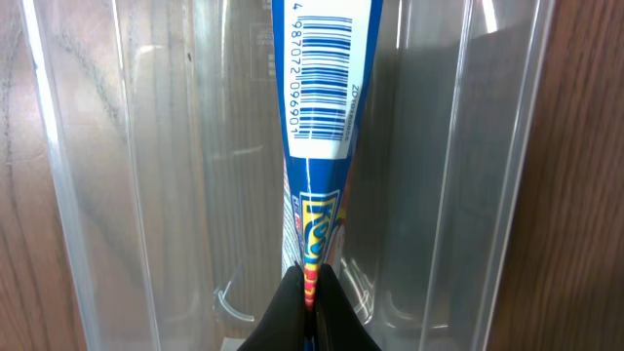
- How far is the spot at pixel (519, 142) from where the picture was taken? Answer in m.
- 0.193 metres.
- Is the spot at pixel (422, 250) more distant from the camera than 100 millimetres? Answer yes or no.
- Yes
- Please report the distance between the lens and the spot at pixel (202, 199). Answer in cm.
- That's 19.6 centimetres.
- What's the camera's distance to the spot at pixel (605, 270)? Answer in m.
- It's roughly 0.218 metres from the lens.
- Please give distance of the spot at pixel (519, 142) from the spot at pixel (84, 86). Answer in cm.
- It comes to 25.8 centimetres.
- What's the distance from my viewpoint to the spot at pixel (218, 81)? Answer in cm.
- It's about 17.8 centimetres away.
